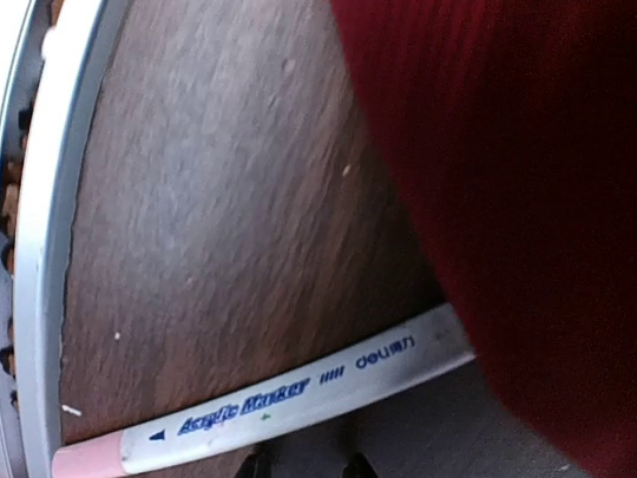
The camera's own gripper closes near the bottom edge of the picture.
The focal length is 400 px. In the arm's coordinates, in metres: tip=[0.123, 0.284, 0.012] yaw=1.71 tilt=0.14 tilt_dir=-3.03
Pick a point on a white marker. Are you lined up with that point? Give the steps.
White marker: at (270, 407)
Going straight down, the gripper lands at: (305, 462)
Error right in the image: about -0.007 m
Error up in the image: about 0.025 m
Image right, in the arm's axes = (cos(yaw), sin(yaw)) = (cos(1.71), sin(1.71)) = (-0.139, 0.990)
Image up, in the arm's axes = (-sin(yaw), cos(yaw)) = (-0.990, -0.139)
Move = error right * image right + error up * image up = -0.007 * (-0.139, 0.990) + 0.025 * (-0.990, -0.139) = (-0.024, -0.010) m
Goal = tip + move = (0.123, 0.284) + (-0.024, -0.010) = (0.099, 0.274) m
Distance to move = sqrt((-0.024)^2 + (-0.010)^2) = 0.026 m
Lined up (within 0.02 m)? 0.026 >= 0.02, so no
